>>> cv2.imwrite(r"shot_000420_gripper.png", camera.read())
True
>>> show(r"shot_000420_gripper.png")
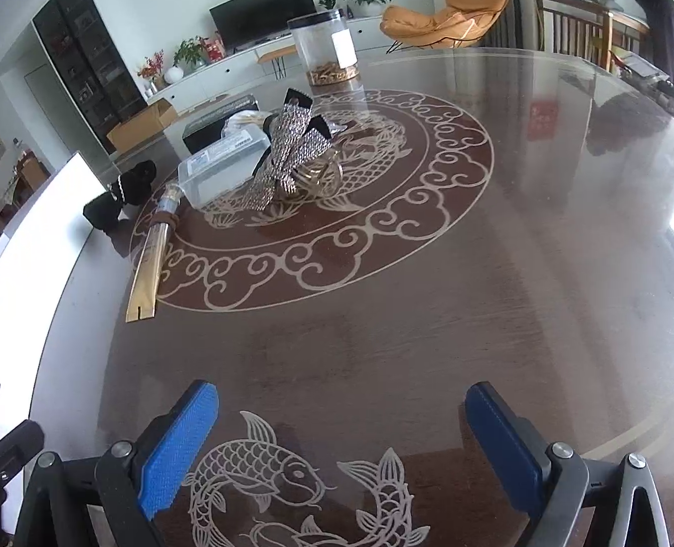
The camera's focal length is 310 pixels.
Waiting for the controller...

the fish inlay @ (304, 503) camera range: 104 mm
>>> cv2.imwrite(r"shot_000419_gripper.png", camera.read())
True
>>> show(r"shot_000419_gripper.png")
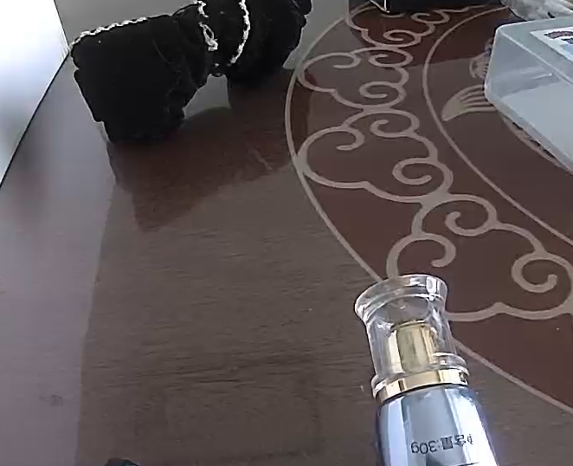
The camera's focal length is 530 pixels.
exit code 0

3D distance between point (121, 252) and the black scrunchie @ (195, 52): 76 mm
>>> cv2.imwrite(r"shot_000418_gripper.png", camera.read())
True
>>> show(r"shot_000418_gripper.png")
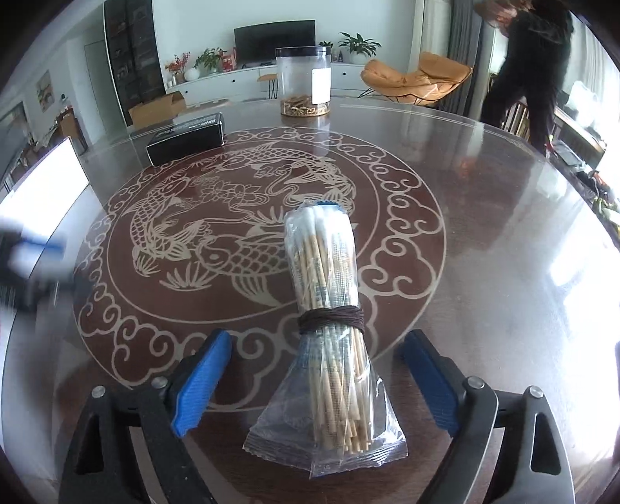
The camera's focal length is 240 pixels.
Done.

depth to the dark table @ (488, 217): 182 mm
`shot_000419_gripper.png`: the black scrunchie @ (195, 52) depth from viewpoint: 187 mm
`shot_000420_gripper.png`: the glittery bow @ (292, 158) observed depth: 185 mm
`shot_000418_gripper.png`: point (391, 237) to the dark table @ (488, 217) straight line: 114 mm
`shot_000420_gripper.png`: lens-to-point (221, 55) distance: 2195 mm
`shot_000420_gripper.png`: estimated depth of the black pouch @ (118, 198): 291 mm
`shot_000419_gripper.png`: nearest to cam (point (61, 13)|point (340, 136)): Point (340, 136)
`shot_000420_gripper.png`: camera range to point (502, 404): 86 mm
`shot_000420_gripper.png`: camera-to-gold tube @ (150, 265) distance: 212 mm
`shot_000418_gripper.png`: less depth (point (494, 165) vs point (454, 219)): Point (454, 219)
